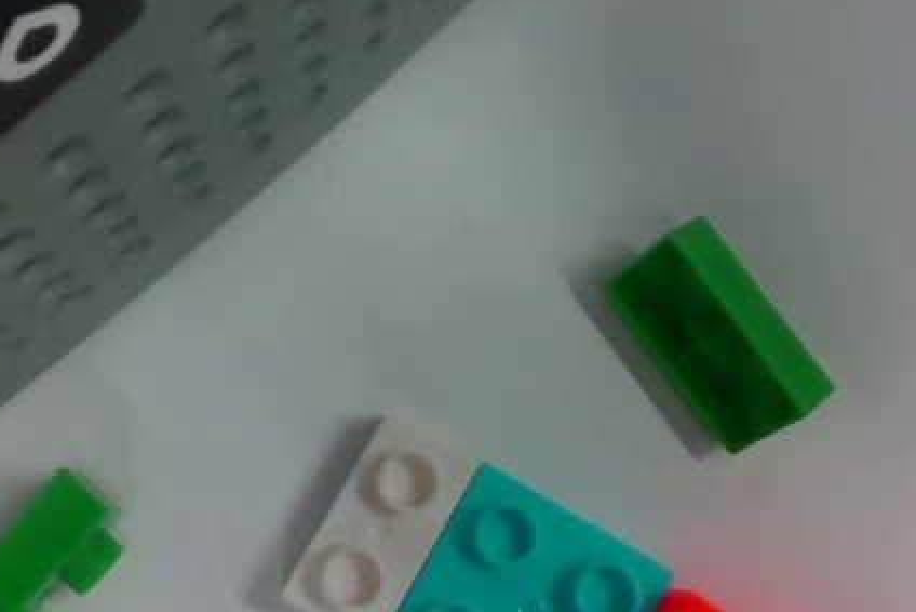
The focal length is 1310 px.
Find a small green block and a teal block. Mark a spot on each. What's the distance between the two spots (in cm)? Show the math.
Small green block: at (707, 323), depth: about 18.7 cm
Teal block: at (530, 604), depth: about 18.8 cm
Gap in the image plane: about 4.7 cm
Depth gap = 18.8 - 18.7 = 0.1 cm
Straight-line distance = sqrt(gap in the image plane^2 + depth gap^2) = sqrt(4.7^2 + 0.1^2) = 4.7 cm
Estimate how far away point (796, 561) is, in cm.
19.3
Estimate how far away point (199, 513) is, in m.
0.197
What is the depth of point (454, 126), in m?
0.208
